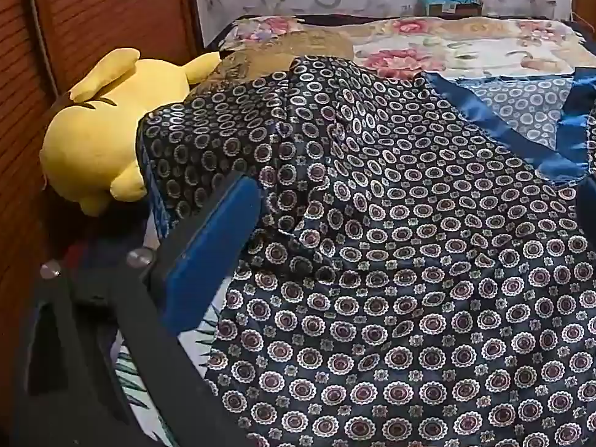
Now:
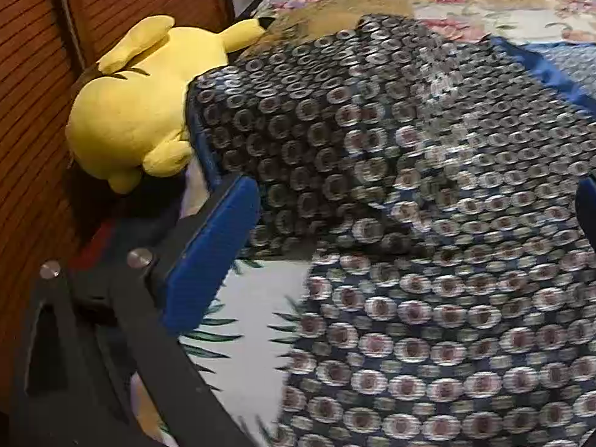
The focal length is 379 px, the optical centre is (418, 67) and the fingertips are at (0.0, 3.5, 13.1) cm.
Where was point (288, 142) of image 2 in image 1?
[216, 174]
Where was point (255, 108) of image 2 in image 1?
[190, 144]
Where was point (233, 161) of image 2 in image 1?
[173, 189]
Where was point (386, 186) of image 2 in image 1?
[296, 216]
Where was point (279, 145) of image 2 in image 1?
[210, 176]
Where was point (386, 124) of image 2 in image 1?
[298, 161]
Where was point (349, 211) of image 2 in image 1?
[261, 235]
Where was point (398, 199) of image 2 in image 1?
[304, 227]
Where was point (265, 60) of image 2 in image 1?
[208, 99]
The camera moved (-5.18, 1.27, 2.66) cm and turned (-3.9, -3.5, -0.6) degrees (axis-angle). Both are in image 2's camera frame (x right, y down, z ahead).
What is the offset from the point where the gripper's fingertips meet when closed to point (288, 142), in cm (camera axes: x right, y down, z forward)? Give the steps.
Same point in image 1: (216, 174)
Lens distortion: too large to triangulate
Depth ≈ 23.5 cm
Right of the camera ≈ -8.5 cm
Down from the camera ≈ 4.9 cm
Offset = (right, down, depth) − fingertips = (-8.5, 4.9, 23.5) − (0.0, 3.5, 13.1) = (-8.5, 1.4, 10.4) cm
Between the fingers? no
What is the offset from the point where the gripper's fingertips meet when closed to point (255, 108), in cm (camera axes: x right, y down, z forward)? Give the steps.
Same point in image 1: (190, 144)
Lens distortion: too large to triangulate
Depth ≈ 24.5 cm
Right of the camera ≈ -11.3 cm
Down from the camera ≈ 2.9 cm
Offset = (right, down, depth) − fingertips = (-11.3, 2.9, 24.5) − (0.0, 3.5, 13.1) = (-11.3, -0.6, 11.4) cm
Between the fingers? no
